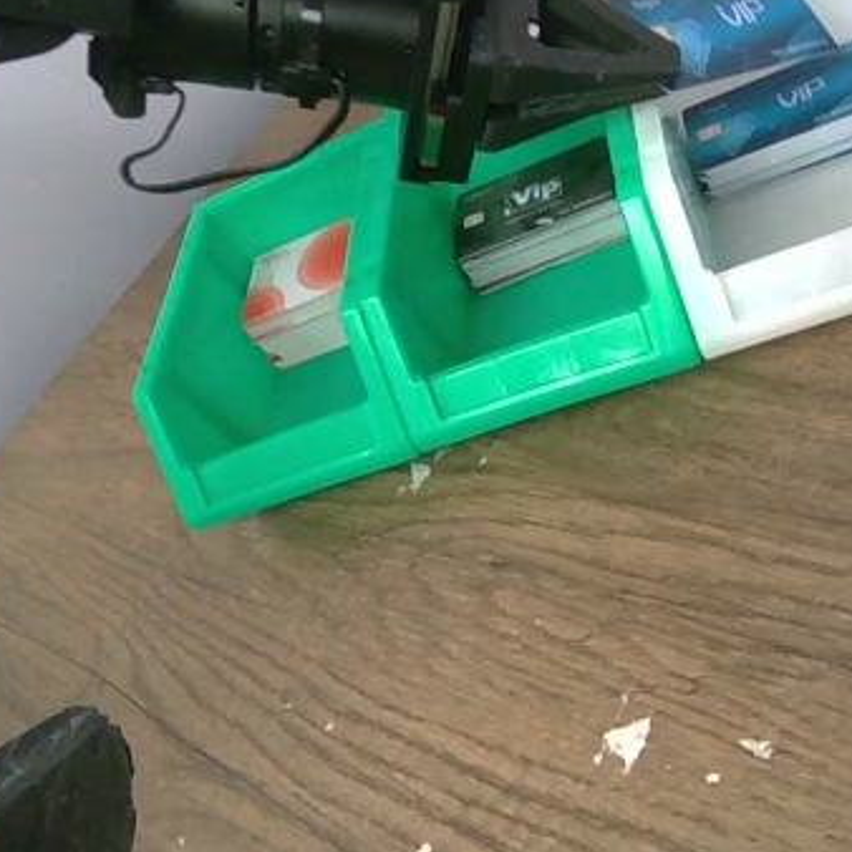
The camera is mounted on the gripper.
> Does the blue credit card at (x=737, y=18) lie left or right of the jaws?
Confirmed: right.
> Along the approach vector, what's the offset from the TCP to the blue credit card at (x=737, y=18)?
13.9in or so.
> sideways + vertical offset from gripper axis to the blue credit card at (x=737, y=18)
It's 3.8in to the right and 1.9in up in the gripper's frame.
